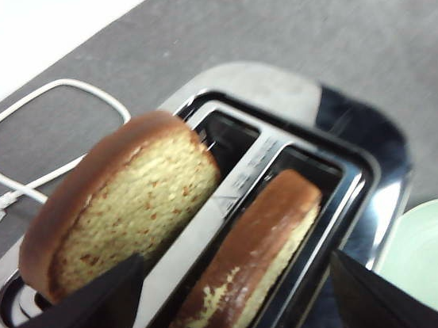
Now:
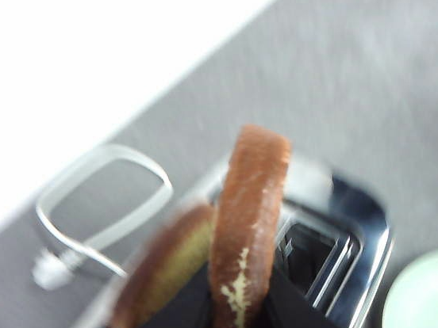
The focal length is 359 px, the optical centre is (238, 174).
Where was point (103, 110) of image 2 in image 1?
[51, 30]
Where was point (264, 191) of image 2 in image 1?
moved
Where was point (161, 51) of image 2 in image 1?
out of view
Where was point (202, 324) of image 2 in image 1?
on the gripper
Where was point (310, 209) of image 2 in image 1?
[310, 132]
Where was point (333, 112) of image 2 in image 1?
[321, 48]
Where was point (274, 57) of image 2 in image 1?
out of view
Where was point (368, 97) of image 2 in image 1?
[360, 32]
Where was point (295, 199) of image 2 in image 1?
[290, 119]
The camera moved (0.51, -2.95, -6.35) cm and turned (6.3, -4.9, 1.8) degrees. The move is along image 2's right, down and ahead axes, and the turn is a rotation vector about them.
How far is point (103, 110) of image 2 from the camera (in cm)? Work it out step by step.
Match in image 1: (51, 30)
Lens distortion: small
With the camera's turn undone = (51, 30) rotated by (-6.3, 4.9, -1.8) degrees = (91, 84)
Parallax in y = 84 - 110 = -26 px
Pixels from centre = 84 - 174 = -90 px
Depth = (focal length * move down - pixels from centre * move ahead) / parallax = (359 * (-2.95) - (-90) * (-6.35)) / (-26) = (-1059.05 - 571.5) / (-26) = -1630.55 / (-26) = 62.7 cm
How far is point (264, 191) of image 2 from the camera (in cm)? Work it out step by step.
Match in image 1: it moved, so can't triangulate
Estimated depth ~ 8.3 cm
